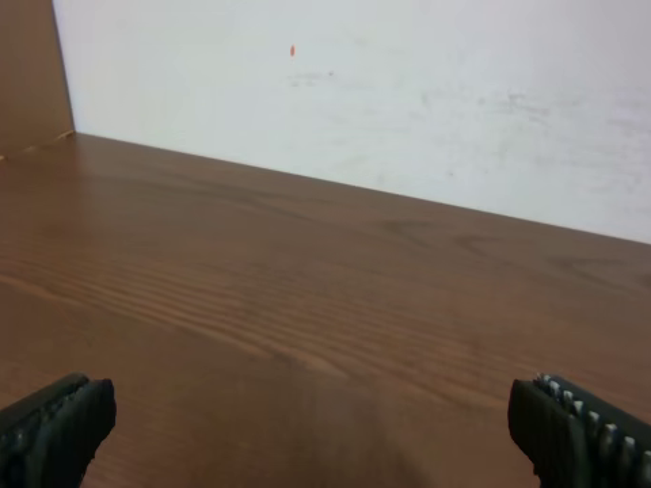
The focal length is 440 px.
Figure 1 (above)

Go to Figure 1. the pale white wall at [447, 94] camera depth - 54.9 cm.
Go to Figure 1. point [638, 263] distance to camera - 53.0 cm.
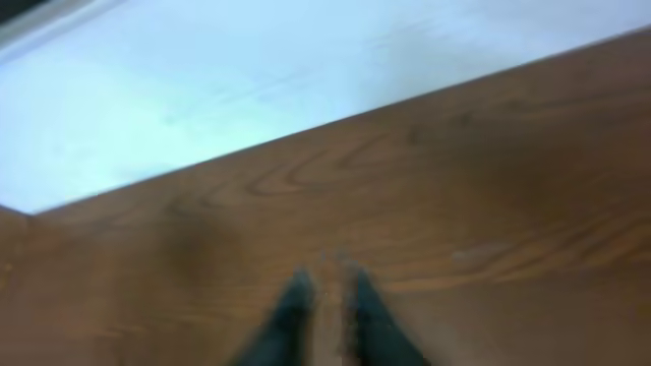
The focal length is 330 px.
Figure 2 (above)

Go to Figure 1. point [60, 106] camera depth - 66.1 cm.
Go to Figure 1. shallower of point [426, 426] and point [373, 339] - Point [426, 426].
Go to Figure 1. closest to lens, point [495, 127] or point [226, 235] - Point [226, 235].
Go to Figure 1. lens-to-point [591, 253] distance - 53.7 cm.
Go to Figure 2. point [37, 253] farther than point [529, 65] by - 25.6 cm.
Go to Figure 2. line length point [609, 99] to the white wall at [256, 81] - 56.1 cm.
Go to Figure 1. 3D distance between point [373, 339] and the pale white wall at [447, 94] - 34.1 cm.
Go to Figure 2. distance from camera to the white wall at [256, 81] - 56.9 cm.
